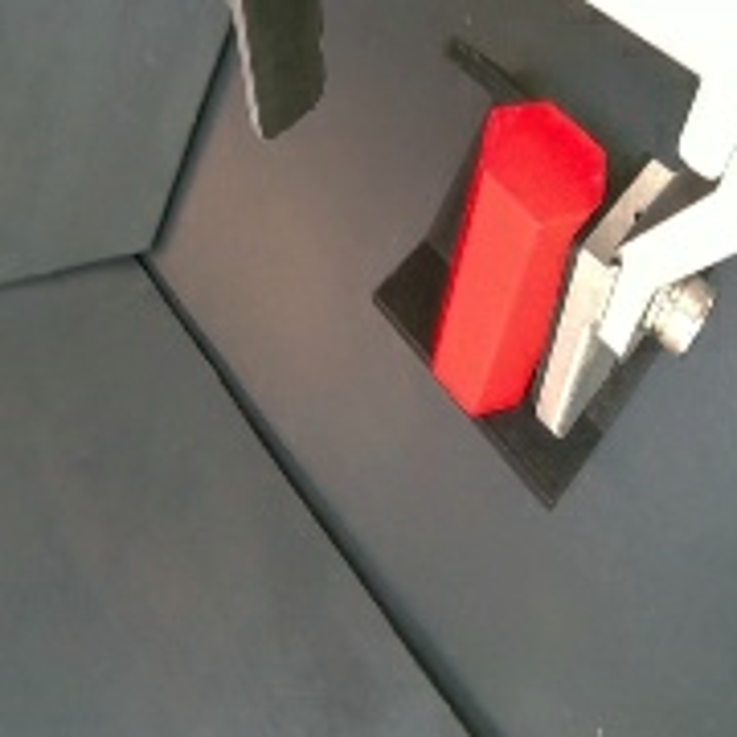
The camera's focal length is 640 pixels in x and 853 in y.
[request] How far does the surface at (x=309, y=694) sit from the surface at (x=616, y=689)?
[reply] 165 millimetres
[request] How far off is the surface at (x=137, y=350) from the surface at (x=505, y=333)?
[reply] 282 millimetres
[request] Of the surface at (x=505, y=333) and the surface at (x=374, y=665), which one is farther from the camera?
[reply] the surface at (x=374, y=665)
[request] 200 millimetres: is the surface at (x=341, y=79) farther than that from the camera?
[reply] yes
